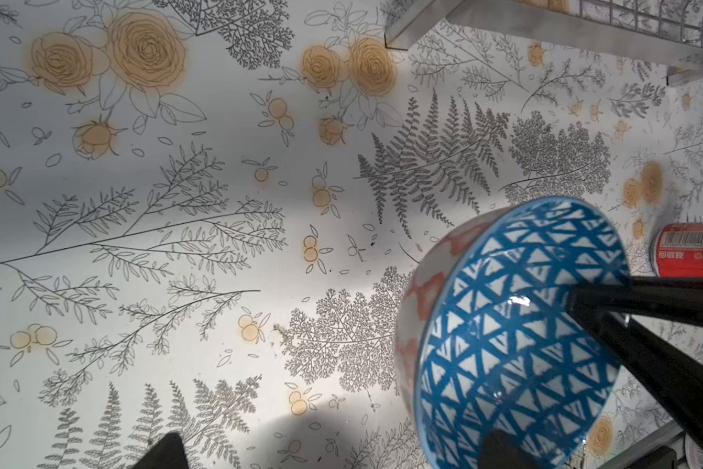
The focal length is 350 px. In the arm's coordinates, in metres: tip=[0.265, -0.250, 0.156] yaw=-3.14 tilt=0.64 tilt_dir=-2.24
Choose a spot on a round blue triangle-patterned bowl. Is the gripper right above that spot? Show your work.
Round blue triangle-patterned bowl: pixel (514, 372)
Where the gripper would land: (235, 337)
Gap right in the image ≈ 0.119 m
Gap up in the image ≈ -0.007 m
Image right, in the arm's axes = (cos(yaw), sin(yaw)) = (cos(-3.14), sin(-3.14)) = (-1.000, -0.002)
Image up, in the arm's axes = (-sin(yaw), cos(yaw)) = (0.002, -1.000)
Move = gap right × image right + gap up × image up = 0.119 × (-1.000, -0.002) + (-0.007) × (0.002, -1.000) = (-0.119, 0.007) m
New position = tip + move = (0.265, -0.250) + (-0.119, 0.007) = (0.146, -0.243) m
Distance to move = √((-0.119)² + 0.007²) = 0.119 m
Lined up (within 0.02 m)? 0.119 ≥ 0.02, so no
